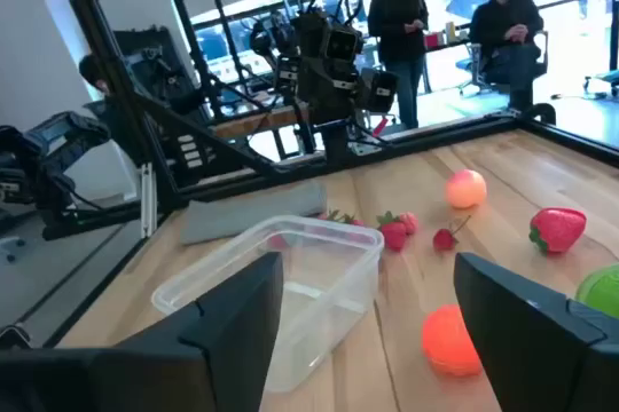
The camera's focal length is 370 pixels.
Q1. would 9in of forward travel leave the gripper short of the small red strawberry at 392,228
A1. Yes

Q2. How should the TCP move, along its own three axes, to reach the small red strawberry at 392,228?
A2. Right: 0.047m / down: 0.126m / forward: 0.309m

